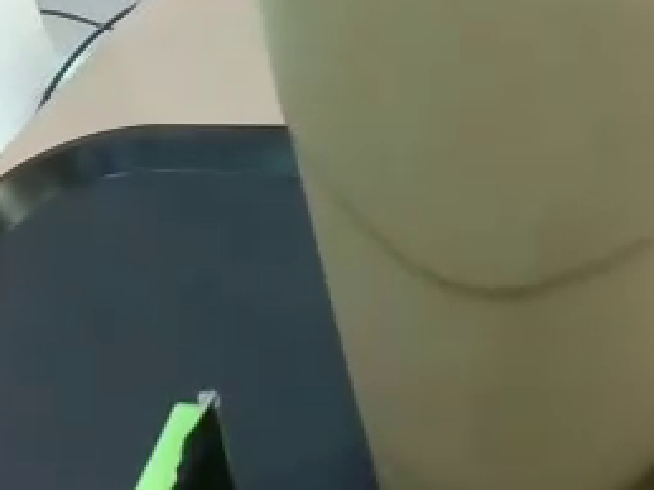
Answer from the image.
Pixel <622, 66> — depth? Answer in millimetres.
Approximately 82 millimetres.
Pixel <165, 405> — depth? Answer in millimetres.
Approximately 244 millimetres.
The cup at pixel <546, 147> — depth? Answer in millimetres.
Approximately 90 millimetres.
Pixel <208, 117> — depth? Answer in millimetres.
Approximately 372 millimetres.
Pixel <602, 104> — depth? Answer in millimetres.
Approximately 85 millimetres.
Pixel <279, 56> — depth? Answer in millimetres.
Approximately 107 millimetres.
